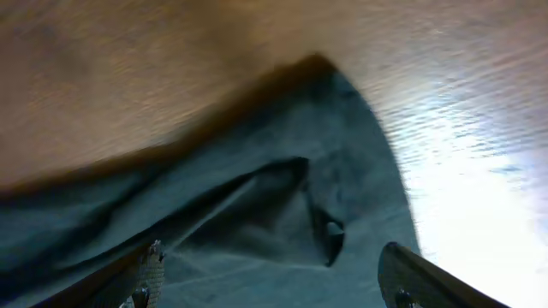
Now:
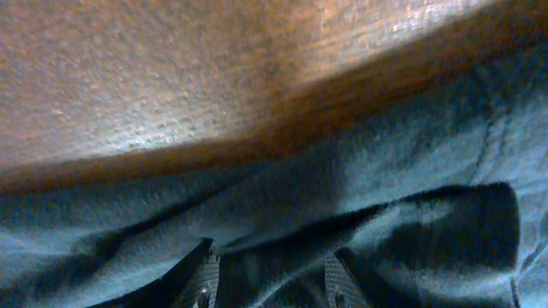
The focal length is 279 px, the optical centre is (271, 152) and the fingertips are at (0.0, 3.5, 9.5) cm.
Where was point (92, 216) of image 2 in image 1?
[91, 196]
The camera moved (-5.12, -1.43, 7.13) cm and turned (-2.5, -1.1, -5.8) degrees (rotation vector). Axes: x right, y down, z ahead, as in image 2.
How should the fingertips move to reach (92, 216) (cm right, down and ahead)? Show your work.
In image 1: (91, 196)
Lens distortion: small
Corrected for the turn = (91, 196) rotated by (2.5, 1.1, 5.8) degrees = (96, 165)
Parallax in y = 165 - 216 = -51 px
Pixels from centre = 165 - 152 = 13 px
Depth = (focal length * move down - pixels from centre * move ahead) / parallax = (279 * (-1.43) - 13 * 7.13) / (-51) = (-398.97 - 92.69) / (-51) = -491.66 / (-51) = 9.6 cm
Right of the camera = (x - centre x) * depth / focal length = (92 - 271) * 9.6 / 279 = -6.2 cm
Down from the camera = (y - centre y) * depth / focal length = (216 - 152) * 9.6 / 279 = 2.2 cm
Offset = (right, down, depth) - fingertips = (-6.2, 2.2, 9.6) - (0.0, 3.5, 9.5) = (-6.2, -1.3, 0.1) cm
Between the fingers? no
